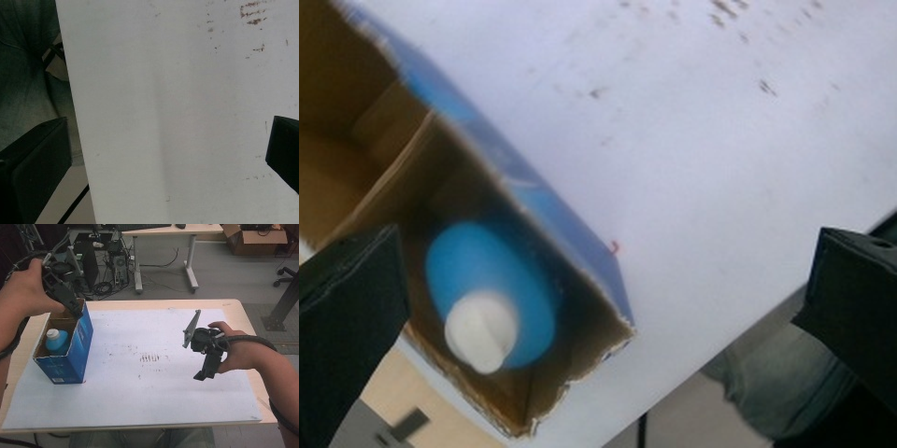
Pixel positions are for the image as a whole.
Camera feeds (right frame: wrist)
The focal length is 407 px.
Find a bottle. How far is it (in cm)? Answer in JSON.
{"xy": [490, 295], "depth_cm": 18.6}
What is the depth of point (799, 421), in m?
0.502
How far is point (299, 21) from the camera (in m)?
0.226
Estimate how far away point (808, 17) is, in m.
0.333
